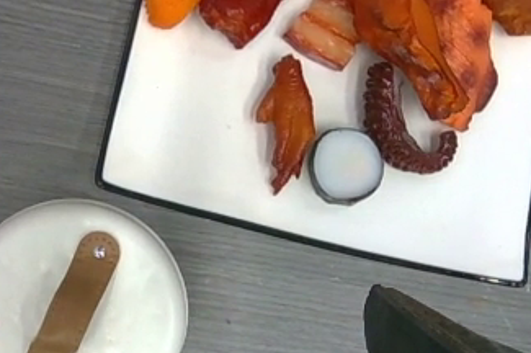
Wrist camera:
Query: How far off is the white square plate at (x=187, y=149) from the hand's fingertips? Report lengths in centimetres.
Result: 16.2 centimetres
Query: How far off is the white lid at (x=131, y=345) from the hand's fingertips? Report lengths in centimetres.
Result: 14.9 centimetres
Query: How far off is the brown handle at (x=74, y=304) from the hand's fingertips? Report lengths in centimetres.
Result: 13.2 centimetres
